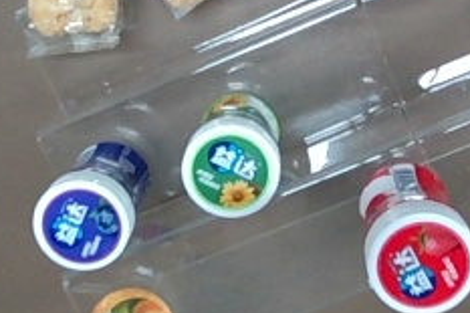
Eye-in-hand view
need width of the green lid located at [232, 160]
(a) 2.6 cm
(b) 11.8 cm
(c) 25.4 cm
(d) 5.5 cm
d

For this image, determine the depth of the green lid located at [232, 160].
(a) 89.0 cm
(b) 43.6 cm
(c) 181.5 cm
b

